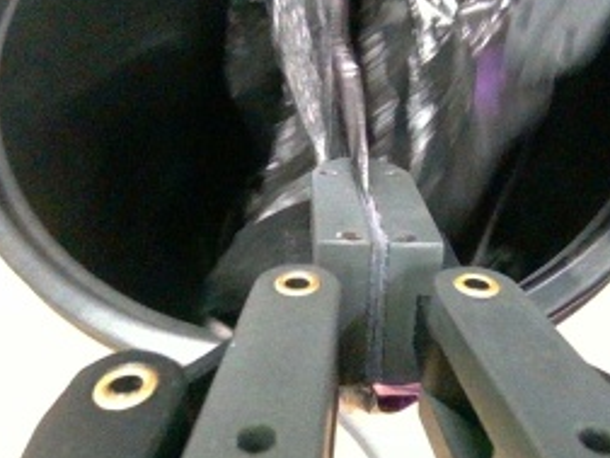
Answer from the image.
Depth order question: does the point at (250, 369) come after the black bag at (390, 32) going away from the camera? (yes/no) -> No
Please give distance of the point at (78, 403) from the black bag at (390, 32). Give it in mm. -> 151 mm
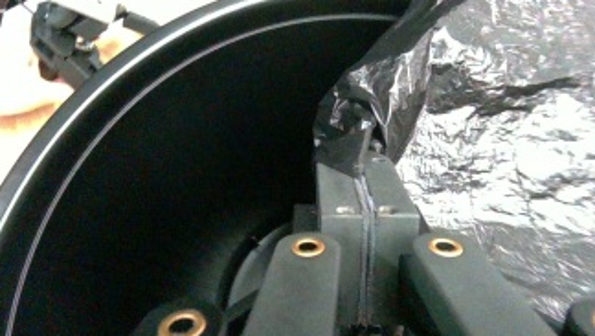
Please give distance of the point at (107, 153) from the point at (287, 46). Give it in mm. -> 89 mm
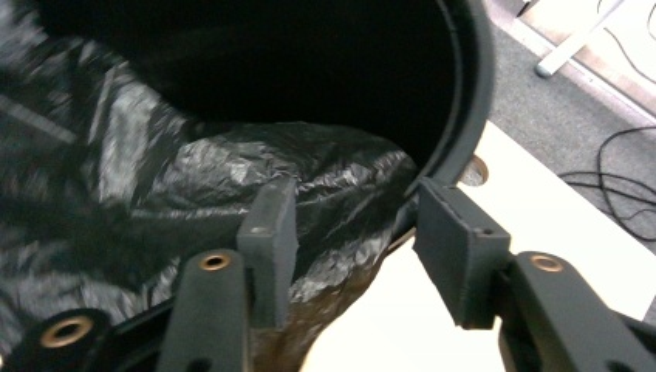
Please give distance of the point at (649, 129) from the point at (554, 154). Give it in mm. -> 474 mm
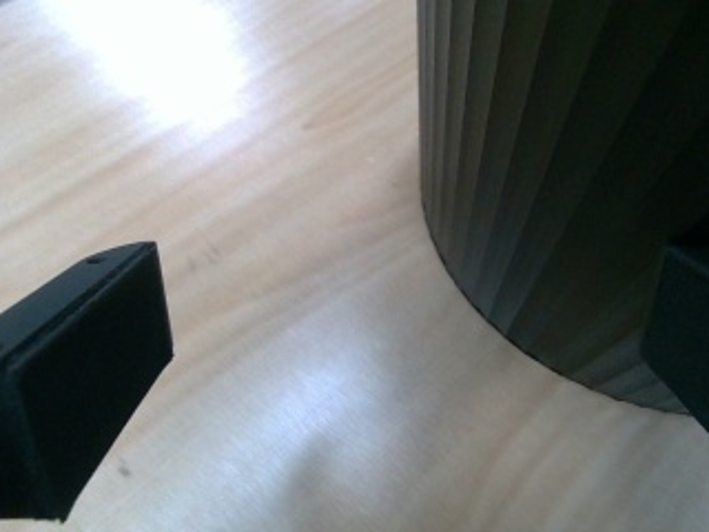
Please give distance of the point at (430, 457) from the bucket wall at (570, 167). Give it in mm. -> 111 mm
